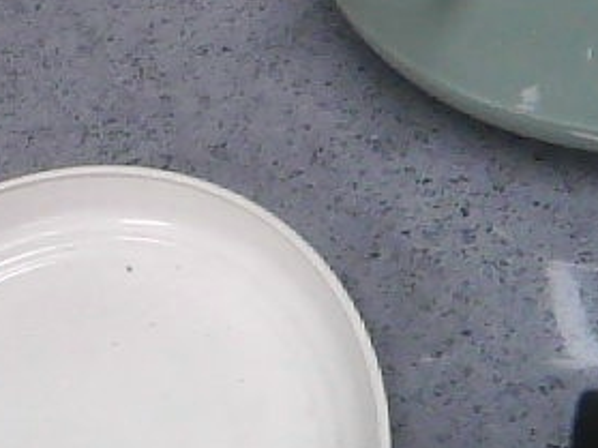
Q: Could you estimate how far the spot at pixel column 82, row 127 is from the camera? In inches, please. Number only.
A: 15.6
Q: Could you estimate how far the spot at pixel column 318, row 161 is from the camera? In inches, please. Number only.
A: 14.6
Q: Could you estimate how far the bare white plate at column 131, row 294 is from the camera? In inches, please. Number only.
A: 13.5
Q: Could you estimate how far the spot at pixel column 93, row 114 is from the camera? In inches, please. Number only.
A: 15.7
Q: Could you estimate how far the spot at pixel column 35, row 80 is from the camera? In inches, please. Number only.
A: 16.3
Q: Could you estimate how far the spot at pixel column 511, row 16 is from the camera? In inches, please. Number only.
A: 11.6
Q: How far away from the viewer does the spot at pixel column 425, row 106 sit? In inches, please. Number only.
A: 14.9
